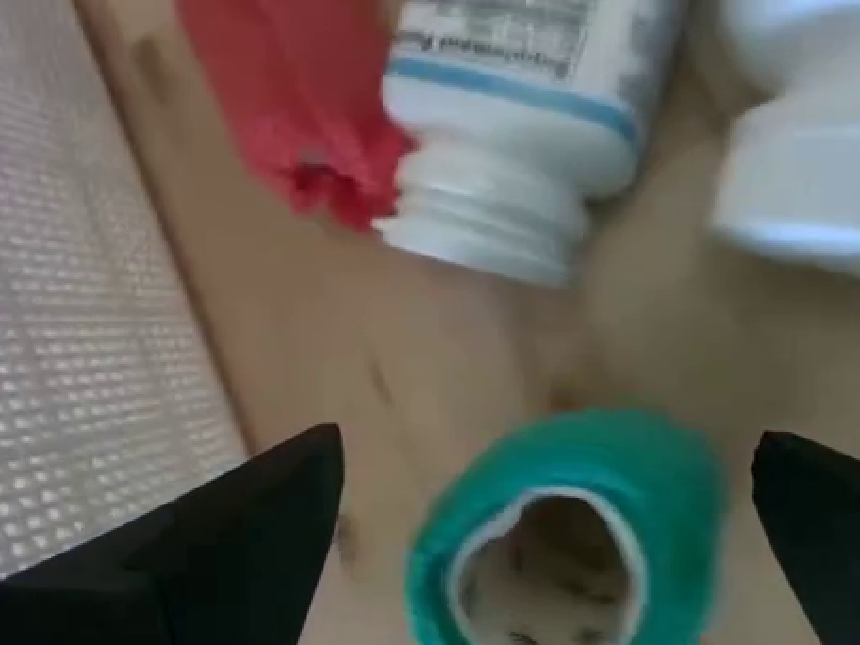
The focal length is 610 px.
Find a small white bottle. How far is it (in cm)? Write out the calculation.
Position in the image: (523, 78)
Endpoints: (385, 87), (641, 150)
Apparent size = sqrt((641 - 385)^2 + (150 - 87)^2) = 264 px
Physical size ≈ 5.2 cm
Distance = focal length * physical size / apparent size = 610 * 5.2 / 264 = 12.0 cm
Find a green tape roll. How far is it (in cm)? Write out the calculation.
Position in the image: (532, 610)
Endpoints: (415, 545), (715, 545)
Apparent size = 715 - 415 = 300 px
Physical size ≈ 5.1 cm
Distance = focal length * physical size / apparent size = 610 * 5.1 / 300 = 10.4 cm
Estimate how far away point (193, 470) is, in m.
0.152
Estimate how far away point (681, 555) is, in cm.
9.6
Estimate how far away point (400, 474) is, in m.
0.164
